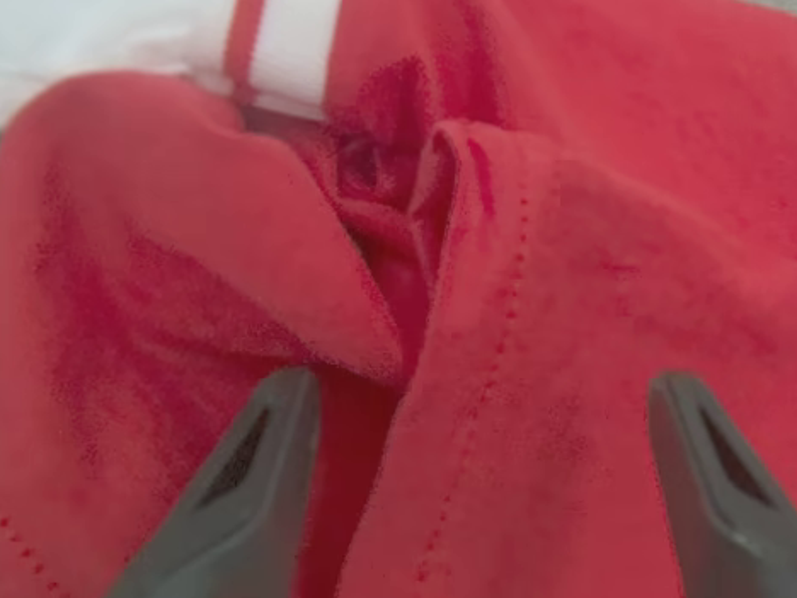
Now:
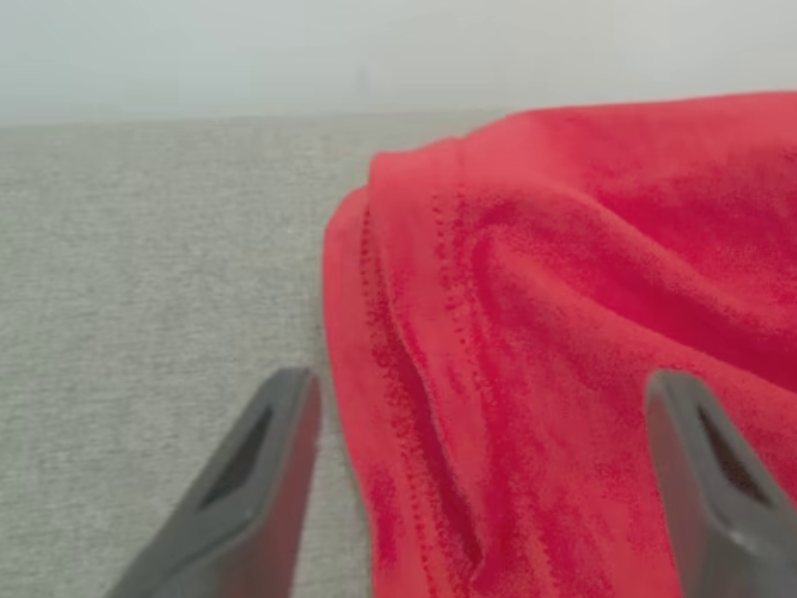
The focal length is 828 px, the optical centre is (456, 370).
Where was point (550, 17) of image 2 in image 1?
out of view
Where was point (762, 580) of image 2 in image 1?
on the gripper
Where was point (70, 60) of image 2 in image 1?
out of view
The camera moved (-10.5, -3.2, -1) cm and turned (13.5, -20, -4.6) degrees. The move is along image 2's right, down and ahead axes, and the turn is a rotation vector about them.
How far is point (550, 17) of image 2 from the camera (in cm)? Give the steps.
Same point in image 1: out of view, so can't triangulate
Estimated depth ≈ 48.2 cm
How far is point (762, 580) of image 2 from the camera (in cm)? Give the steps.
Same point in image 1: it moves with the camera, so can't triangulate
Estimated depth ≈ 7.6 cm
